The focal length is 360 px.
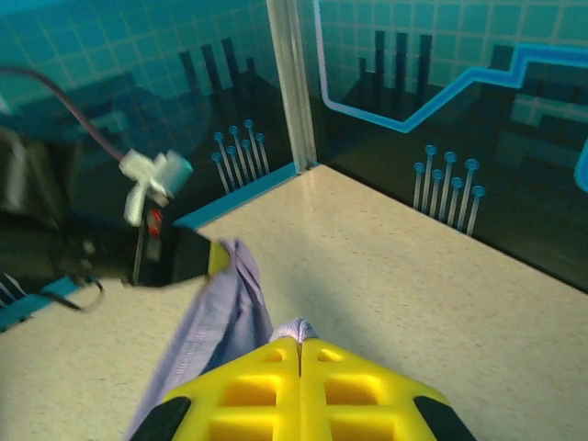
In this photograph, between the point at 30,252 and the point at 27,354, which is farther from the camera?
the point at 27,354

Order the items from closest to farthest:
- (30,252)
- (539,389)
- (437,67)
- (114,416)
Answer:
(30,252) < (539,389) < (114,416) < (437,67)

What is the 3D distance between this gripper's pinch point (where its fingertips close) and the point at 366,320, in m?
0.425

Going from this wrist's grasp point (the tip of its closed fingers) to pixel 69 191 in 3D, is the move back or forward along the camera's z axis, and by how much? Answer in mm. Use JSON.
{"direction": "forward", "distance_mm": 173}

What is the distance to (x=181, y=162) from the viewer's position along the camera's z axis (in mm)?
348

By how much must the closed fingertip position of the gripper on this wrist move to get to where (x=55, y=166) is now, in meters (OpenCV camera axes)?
(-0.171, -0.075, 0.158)

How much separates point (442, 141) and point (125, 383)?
1.881ft

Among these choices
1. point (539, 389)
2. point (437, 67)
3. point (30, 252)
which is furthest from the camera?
point (437, 67)

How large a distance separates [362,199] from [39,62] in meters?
0.575

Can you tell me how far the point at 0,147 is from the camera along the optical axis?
23.2cm

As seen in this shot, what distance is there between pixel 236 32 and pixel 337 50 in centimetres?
19.4

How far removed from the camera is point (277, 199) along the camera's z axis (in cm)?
75.6

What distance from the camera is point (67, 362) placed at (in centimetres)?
51.2

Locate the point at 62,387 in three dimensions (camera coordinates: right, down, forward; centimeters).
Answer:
(-31.6, 22.1, 48.2)

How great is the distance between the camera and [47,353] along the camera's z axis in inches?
20.88

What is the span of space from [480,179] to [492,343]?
0.234 meters

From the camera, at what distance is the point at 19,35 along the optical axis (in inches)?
19.65

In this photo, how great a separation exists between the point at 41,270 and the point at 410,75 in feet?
1.749

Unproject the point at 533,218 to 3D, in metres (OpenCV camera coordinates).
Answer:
(0.329, -0.008, 0.492)

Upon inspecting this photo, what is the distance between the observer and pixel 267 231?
67.7 cm

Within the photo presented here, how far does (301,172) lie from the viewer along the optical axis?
2.896 feet

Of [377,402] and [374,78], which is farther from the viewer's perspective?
[374,78]

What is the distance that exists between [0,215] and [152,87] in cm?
44.3

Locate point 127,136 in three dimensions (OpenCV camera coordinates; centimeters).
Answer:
(-30.0, -15.7, 63.9)

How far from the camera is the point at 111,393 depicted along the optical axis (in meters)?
0.464

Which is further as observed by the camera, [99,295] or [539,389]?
[99,295]

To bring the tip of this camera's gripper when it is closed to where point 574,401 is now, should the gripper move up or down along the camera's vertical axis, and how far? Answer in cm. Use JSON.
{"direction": "down", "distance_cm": 15.4}
